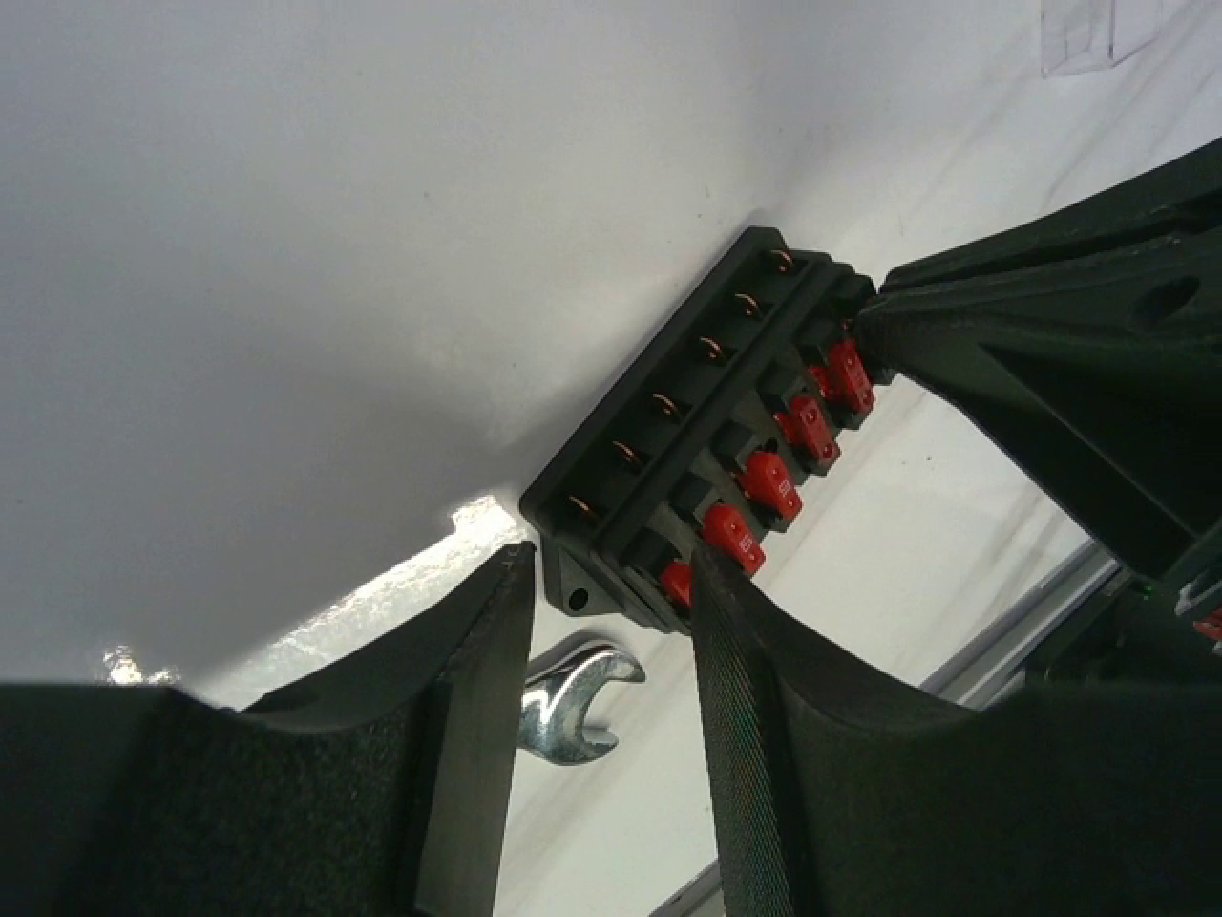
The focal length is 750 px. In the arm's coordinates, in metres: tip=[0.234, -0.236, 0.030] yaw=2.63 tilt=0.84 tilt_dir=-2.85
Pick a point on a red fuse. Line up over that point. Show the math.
Red fuse: pixel (728, 530)
Going straight down, the gripper lands at: (574, 548)
Error right in the picture ~ 0.026 m
Error up in the picture ~ 0.003 m
Picture right, in the arm's axes = (cos(yaw), sin(yaw)) = (cos(2.63), sin(2.63)) = (-0.872, 0.490)
Picture up, in the arm's axes = (-sin(yaw), cos(yaw)) = (-0.490, -0.872)
Move = error right * picture right + error up * picture up = 0.026 * (-0.872, 0.490) + 0.003 * (-0.490, -0.872) = (-0.024, 0.010) m
New position = tip + move = (0.234, -0.236) + (-0.024, 0.010) = (0.210, -0.226) m
Distance to move = sqrt((-0.024)**2 + 0.010**2) = 0.026 m
Lined up already (within 0.02 m)? 0.026 >= 0.02, so no
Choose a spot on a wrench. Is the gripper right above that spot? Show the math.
Wrench: pixel (558, 696)
Going straight down, the gripper lands at: (574, 548)
Error right in the picture ~ 0.006 m (measured parallel to the ground, though from here the point appears left of the landing spot)
Error up in the picture ~ -0.047 m
Picture right, in the arm's axes = (cos(yaw), sin(yaw)) = (cos(2.63), sin(2.63)) = (-0.872, 0.490)
Picture up, in the arm's axes = (-sin(yaw), cos(yaw)) = (-0.490, -0.872)
Move = error right * picture right + error up * picture up = 0.006 * (-0.872, 0.490) + (-0.047) * (-0.490, -0.872) = (0.018, 0.044) m
New position = tip + move = (0.234, -0.236) + (0.018, 0.044) = (0.252, -0.192) m
Distance to move = sqrt(0.018**2 + 0.044**2) = 0.048 m
Lined up (within 0.02 m)? 0.048 >= 0.02, so no
